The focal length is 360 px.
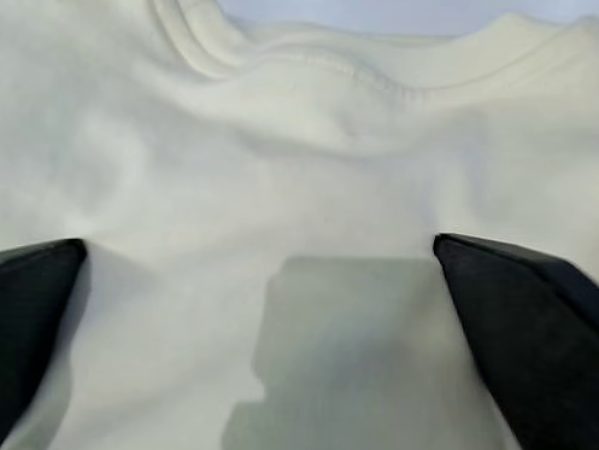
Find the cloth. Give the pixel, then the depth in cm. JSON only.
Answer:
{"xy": [299, 164], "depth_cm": 10.2}

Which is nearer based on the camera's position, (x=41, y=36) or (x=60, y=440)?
(x=60, y=440)

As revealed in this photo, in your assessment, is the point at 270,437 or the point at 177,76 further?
the point at 177,76

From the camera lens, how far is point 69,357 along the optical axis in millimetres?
79

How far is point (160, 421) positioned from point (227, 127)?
0.084 m

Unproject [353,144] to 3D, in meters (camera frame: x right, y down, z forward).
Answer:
(0.016, -0.024, 0.111)

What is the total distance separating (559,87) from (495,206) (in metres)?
0.053

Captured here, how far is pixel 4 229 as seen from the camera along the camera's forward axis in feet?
0.297

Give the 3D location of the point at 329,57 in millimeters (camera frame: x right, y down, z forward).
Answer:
(10, -58, 131)

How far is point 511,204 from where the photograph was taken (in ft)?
0.337

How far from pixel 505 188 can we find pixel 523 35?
61mm

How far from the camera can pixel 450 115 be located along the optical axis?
0.413 ft

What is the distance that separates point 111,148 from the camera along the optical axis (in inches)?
4.24

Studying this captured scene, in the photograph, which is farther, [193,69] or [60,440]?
[193,69]

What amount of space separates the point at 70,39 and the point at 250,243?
0.096 meters

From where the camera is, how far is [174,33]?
0.130 meters

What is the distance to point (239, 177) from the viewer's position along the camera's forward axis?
100mm

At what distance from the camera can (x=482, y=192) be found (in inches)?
4.10
